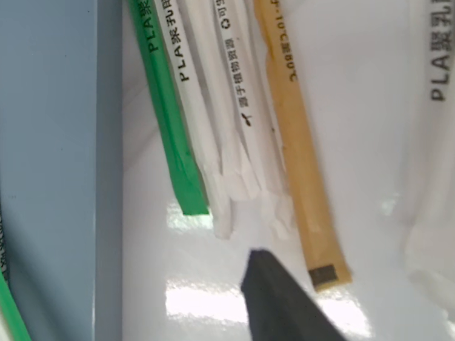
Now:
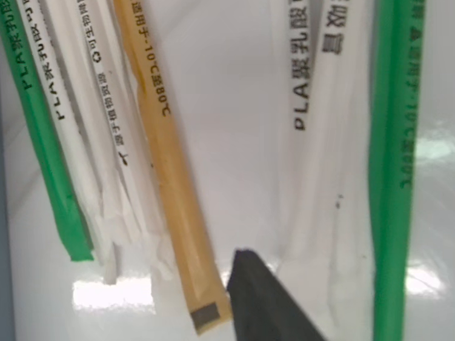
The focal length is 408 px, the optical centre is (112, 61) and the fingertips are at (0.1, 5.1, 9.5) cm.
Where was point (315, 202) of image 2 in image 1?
[453, 170]
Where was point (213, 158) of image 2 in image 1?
[339, 125]
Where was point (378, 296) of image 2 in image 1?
out of view
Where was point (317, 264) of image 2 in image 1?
[451, 232]
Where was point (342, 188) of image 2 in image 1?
out of view
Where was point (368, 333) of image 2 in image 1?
out of view
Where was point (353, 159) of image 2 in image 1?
out of view
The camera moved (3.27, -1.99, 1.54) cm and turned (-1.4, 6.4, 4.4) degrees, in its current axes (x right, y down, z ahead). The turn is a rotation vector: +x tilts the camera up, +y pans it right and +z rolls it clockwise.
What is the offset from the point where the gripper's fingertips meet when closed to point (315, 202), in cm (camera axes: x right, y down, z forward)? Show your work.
Same point in image 1: (453, 170)
Lens distortion: small
Corrected for the turn = (453, 170) rotated by (1.4, -6.4, -4.4) degrees = (387, 129)
Parallax in y = 129 - 202 = -73 px
Pixels from centre = 129 - 61 = 68 px
Depth = (focal length * move down - pixels from centre * move ahead) / parallax = (408 * (-1.99) - 68 * 1.54) / (-73) = (-811.92 - 104.72) / (-73) = -916.64 / (-73) = 12.6 cm
Right of the camera ≈ 6.3 cm
Down from the camera ≈ 4.1 cm
From the fingertips = (right, down, depth) - fingertips = (6.3, 4.1, 12.6) - (0.1, 5.1, 9.5) = (6.2, -1.0, 3.1) cm
If I closed now, would that point be between the fingertips? no
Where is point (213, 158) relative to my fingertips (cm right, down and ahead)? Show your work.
Same point in image 1: (339, 125)
Lens distortion: small
Corrected for the turn = (339, 125) rotated by (1.4, -6.4, -4.4) degrees = (286, 97)
Parallax in x = 286 - 213 = 73 px
Pixels from centre = 286 - 112 = 174 px
Depth = (focal length * move right - pixels from centre * move ahead) / parallax = (408 * 3.27 - 174 * 1.54) / 73 = (1334.16 - 267.96) / 73 = 1066.2 / 73 = 14.6 cm
Right of the camera ≈ 3.6 cm
Down from the camera ≈ 3.2 cm
From the fingertips = (right, down, depth) - fingertips = (3.6, 3.2, 14.6) - (0.1, 5.1, 9.5) = (3.5, -1.9, 5.1) cm
If I closed now, would that point be between the fingertips? no
